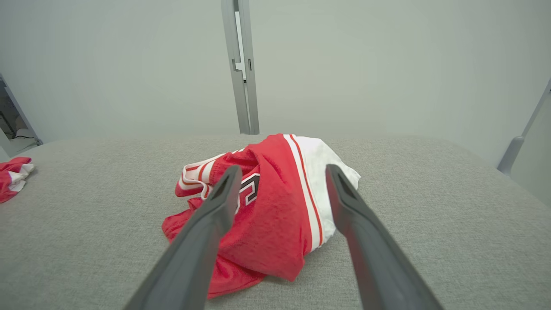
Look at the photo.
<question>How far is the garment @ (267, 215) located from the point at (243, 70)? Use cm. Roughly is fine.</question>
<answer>64 centimetres</answer>
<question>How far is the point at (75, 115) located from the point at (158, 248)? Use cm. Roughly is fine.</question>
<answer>99 centimetres</answer>
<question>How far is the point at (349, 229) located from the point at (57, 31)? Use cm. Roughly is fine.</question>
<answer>111 centimetres</answer>
